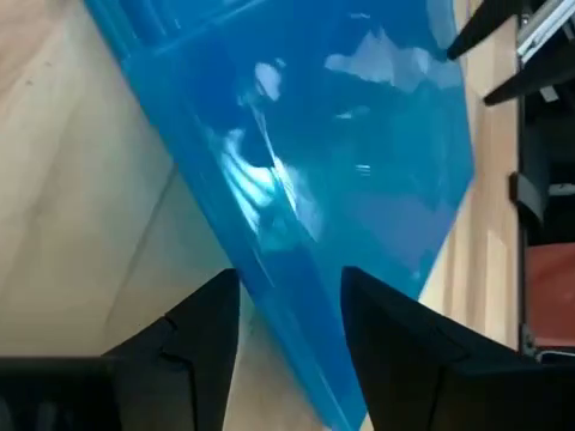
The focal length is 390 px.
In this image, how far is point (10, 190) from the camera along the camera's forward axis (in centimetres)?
8.3

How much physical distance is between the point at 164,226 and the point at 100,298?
0.03m

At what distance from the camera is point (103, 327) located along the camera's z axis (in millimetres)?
92

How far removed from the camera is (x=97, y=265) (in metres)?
0.09

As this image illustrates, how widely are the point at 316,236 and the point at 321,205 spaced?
0.041ft

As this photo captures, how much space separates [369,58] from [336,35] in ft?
0.08

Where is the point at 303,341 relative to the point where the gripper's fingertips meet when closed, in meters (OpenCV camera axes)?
(0.004, 0.022, 0.019)

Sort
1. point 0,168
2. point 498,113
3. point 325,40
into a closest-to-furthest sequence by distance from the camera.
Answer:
point 0,168 < point 325,40 < point 498,113

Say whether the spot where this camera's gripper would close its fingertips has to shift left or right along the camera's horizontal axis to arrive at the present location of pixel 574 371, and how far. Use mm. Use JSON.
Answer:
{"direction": "right", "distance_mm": 26}

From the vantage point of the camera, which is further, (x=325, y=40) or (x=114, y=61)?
(x=325, y=40)

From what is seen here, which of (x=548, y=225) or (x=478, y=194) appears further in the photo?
(x=548, y=225)

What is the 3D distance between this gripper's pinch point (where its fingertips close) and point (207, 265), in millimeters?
27

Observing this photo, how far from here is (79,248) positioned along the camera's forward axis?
0.300 ft

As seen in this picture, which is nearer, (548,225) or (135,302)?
(135,302)

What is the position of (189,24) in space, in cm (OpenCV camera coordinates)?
(-2.8, -5.5, 10.9)

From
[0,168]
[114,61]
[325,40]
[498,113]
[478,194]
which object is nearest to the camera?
[0,168]

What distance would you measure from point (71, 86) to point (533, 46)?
0.46m

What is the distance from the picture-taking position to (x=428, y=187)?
215 millimetres

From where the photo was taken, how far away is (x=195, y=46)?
0.11 meters

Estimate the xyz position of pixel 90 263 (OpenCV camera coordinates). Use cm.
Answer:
(-4.9, 1.2, 9.3)

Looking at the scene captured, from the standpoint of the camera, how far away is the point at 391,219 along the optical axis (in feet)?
0.60

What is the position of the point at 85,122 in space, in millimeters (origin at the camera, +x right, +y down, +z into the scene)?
(-53, -24, 97)

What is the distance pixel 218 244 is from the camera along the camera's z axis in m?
0.12

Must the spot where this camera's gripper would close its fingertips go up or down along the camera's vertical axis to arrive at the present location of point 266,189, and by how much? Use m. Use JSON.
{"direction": "up", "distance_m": 0.028}

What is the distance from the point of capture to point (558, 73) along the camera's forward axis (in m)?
0.16

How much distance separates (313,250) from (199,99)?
64 mm

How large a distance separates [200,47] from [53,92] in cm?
4.2
